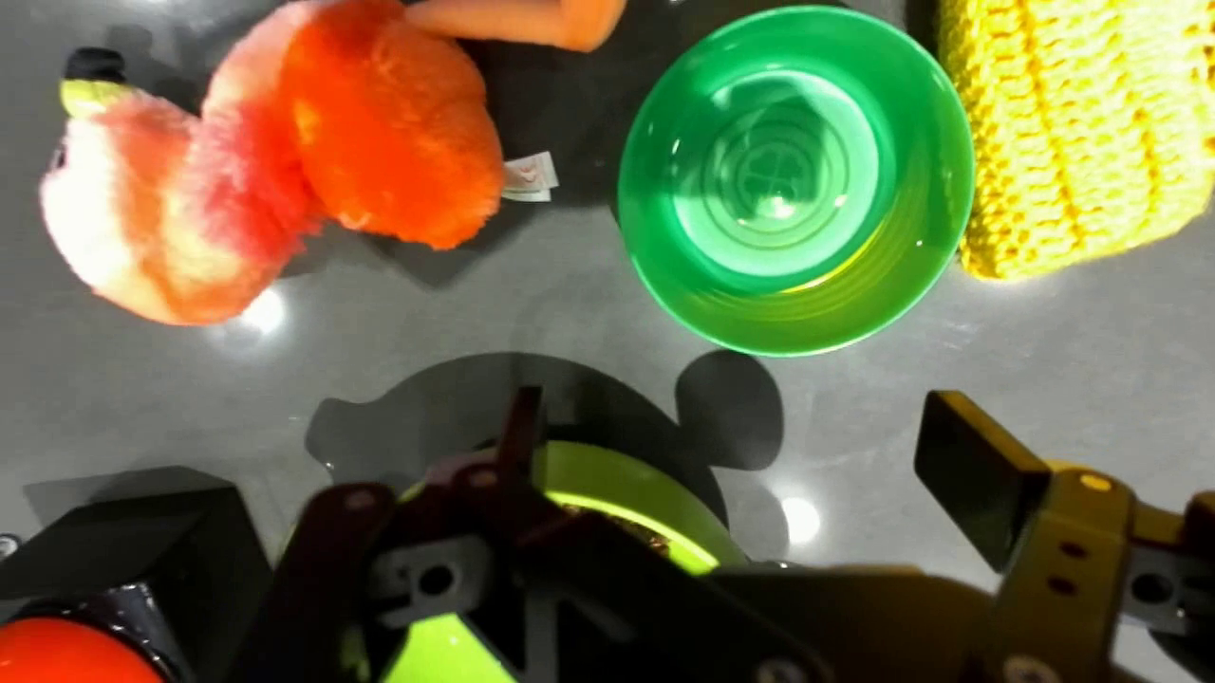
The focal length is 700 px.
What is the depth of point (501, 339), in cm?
31.8
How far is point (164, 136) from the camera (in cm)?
23.5
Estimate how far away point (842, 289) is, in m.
0.276
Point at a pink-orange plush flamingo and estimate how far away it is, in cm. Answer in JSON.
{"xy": [388, 123], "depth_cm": 22.2}
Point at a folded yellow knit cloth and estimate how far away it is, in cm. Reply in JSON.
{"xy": [1072, 134], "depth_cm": 22.7}
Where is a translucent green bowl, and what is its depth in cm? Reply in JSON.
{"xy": [796, 331], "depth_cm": 27.0}
